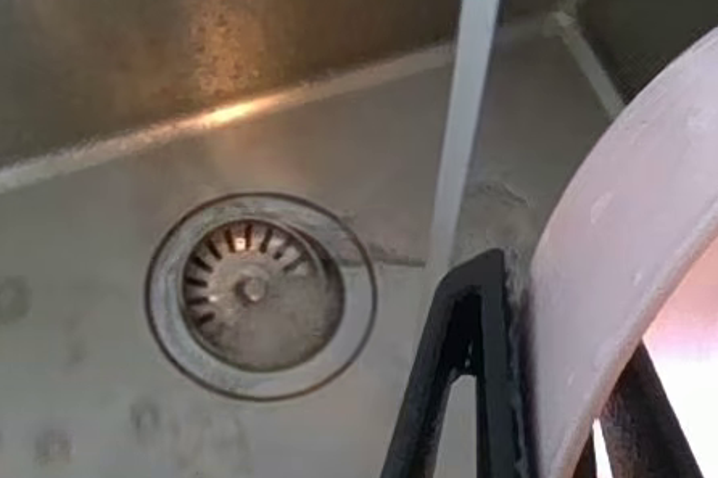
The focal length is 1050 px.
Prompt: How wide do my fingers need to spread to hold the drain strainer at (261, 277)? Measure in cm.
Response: 11.3 centimetres

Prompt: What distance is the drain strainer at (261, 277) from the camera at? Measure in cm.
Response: 53.3 centimetres

